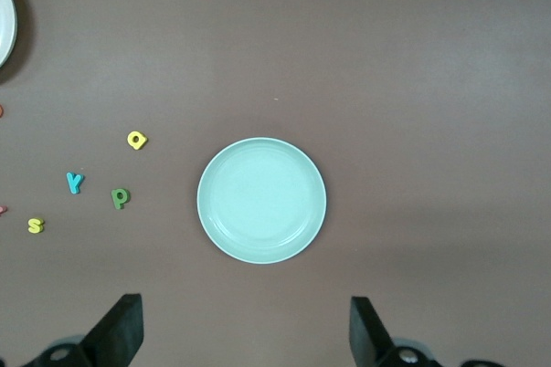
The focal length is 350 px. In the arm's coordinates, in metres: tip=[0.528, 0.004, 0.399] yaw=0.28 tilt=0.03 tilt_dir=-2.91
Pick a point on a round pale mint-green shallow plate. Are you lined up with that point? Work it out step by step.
Round pale mint-green shallow plate: pixel (261, 192)
Spot straight below the gripper: (270, 184)
Gap right in the picture ≈ -0.015 m
Gap up in the picture ≈ -0.011 m
Picture right, in the arm's axes = (cos(yaw), sin(yaw)) = (cos(0.28), sin(0.28)) = (0.961, 0.276)
Picture up, in the arm's axes = (-sin(yaw), cos(yaw)) = (-0.276, 0.961)
Move = gap right · picture right + gap up · picture up = -0.015 · (0.961, 0.276) + (-0.011) · (-0.276, 0.961) = (-0.011, -0.015) m
New position = tip + move = (0.528, 0.004) + (-0.011, -0.015) = (0.517, -0.011) m
Length of the move = √((-0.011)² + (-0.015)²) = 0.019 m
Lined up (within 0.02 m)? 0.019 < 0.02, so yes
